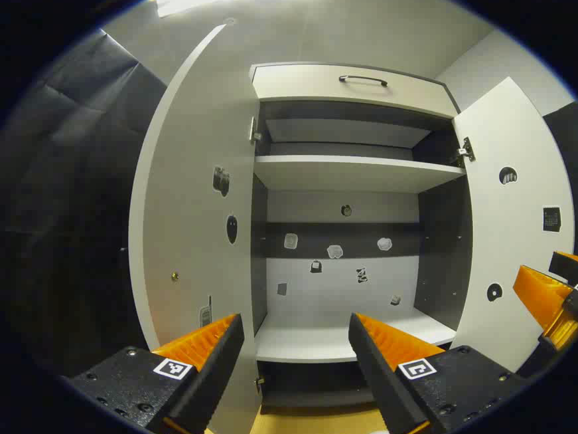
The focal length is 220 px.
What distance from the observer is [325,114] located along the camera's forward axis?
504 millimetres

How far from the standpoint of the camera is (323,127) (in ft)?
1.97

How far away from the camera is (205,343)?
9.8 cm

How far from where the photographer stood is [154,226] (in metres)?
0.14

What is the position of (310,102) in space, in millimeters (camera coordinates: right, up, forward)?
(49, 319, 447)

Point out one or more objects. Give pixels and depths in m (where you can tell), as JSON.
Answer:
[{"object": "yellow floor", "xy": [304, 423]}, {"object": "shoe cabinet", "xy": [350, 174], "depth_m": 0.511}]

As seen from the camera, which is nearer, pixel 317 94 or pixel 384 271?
pixel 317 94

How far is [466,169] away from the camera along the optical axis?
1.317 feet

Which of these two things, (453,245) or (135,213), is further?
(453,245)

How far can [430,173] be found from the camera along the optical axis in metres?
0.45

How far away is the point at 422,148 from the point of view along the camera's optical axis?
62.8cm

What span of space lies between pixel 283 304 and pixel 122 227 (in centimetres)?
69.7

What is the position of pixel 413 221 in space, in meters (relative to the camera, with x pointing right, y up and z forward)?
(0.442, -0.016, 0.666)

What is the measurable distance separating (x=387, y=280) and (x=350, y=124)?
0.60 metres

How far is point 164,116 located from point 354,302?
2.476ft

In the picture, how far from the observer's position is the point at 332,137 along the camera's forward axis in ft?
2.18

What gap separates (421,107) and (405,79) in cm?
11.5

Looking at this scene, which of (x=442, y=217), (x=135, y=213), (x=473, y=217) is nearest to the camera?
(x=135, y=213)
